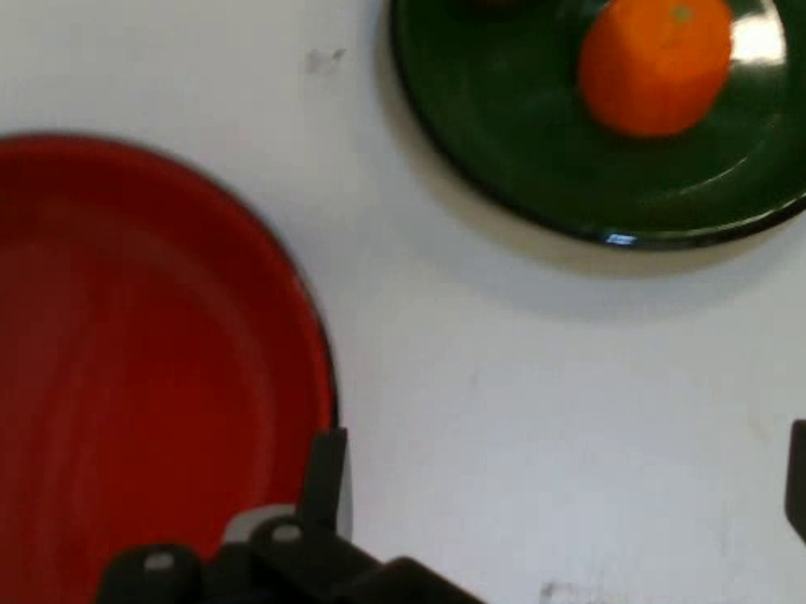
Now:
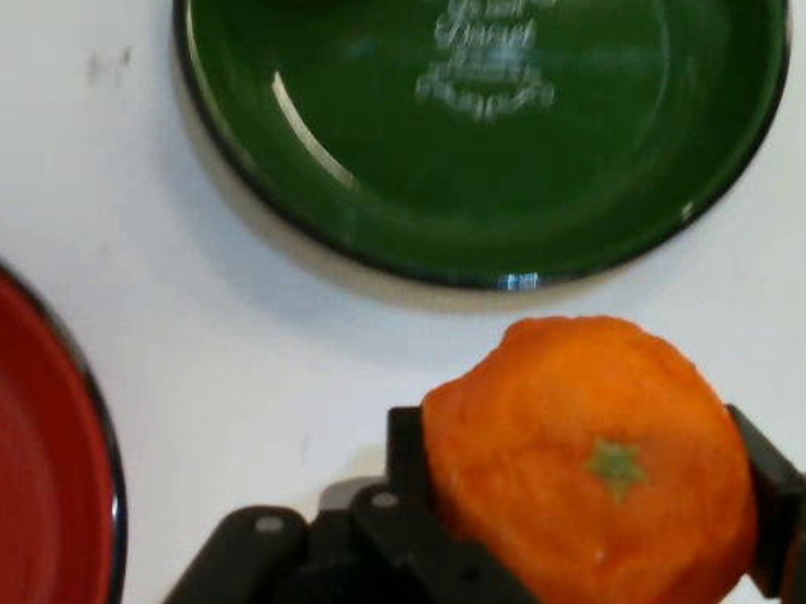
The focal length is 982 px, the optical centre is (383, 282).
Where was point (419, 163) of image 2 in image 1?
[577, 143]
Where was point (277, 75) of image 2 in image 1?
[463, 69]
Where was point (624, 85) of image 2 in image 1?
[753, 88]
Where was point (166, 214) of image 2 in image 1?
[368, 174]
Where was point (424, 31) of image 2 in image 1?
[583, 39]
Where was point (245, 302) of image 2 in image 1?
[430, 247]
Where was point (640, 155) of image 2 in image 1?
[766, 145]
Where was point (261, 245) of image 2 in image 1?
[444, 202]
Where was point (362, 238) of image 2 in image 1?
[534, 195]
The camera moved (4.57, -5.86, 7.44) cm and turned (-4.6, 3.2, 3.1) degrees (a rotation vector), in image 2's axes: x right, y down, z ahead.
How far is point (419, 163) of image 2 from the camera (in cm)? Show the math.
Same point in image 1: (577, 143)
Lens distortion: small
Corrected for the turn = (577, 143) rotated by (4.6, -3.2, -3.1) degrees = (513, 54)
Shift in y = 54 - 163 = -109 px
Pixels from centre = 54 - 282 = -228 px
Depth = (focal length * move down - pixels from centre * move ahead) / shift = (982 * (-5.86) - (-228) * 7.44) / (-109) = (-5754.52 - (-1696.32)) / (-109) = -4058.2 / (-109) = 37.2 cm
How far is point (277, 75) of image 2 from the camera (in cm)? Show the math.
Same point in image 1: (463, 69)
Lens distortion: small
Corrected for the turn = (463, 69) rotated by (4.6, -3.2, -3.1) degrees = (395, -17)
Shift in x = 395 - 277 = 118 px
Pixels from centre = 395 - 383 = 12 px
Depth = (focal length * move right - pixels from centre * move ahead) / shift = (982 * 4.57 - 12 * 7.44) / 118 = (4487.74 - 89.28) / 118 = 4398.46 / 118 = 37.3 cm
